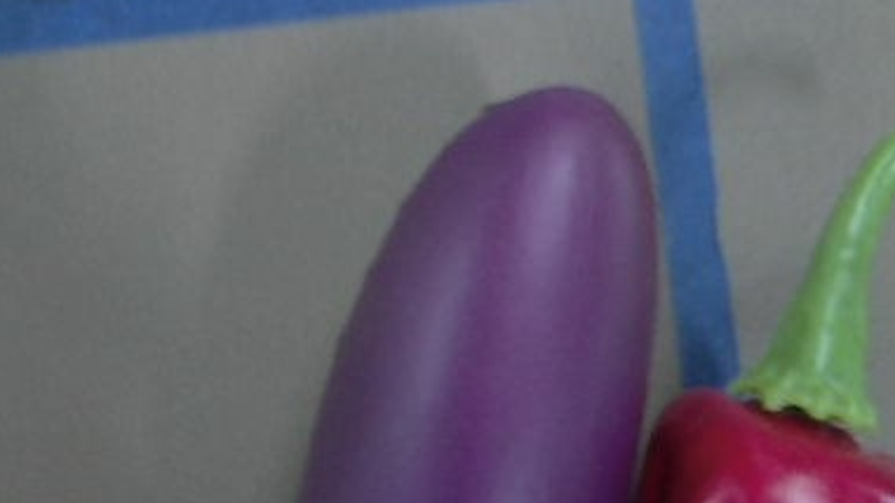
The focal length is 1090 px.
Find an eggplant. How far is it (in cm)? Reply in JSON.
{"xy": [473, 450], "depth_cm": 12.7}
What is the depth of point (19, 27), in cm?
17.0
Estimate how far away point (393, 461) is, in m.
0.13
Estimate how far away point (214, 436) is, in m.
0.17
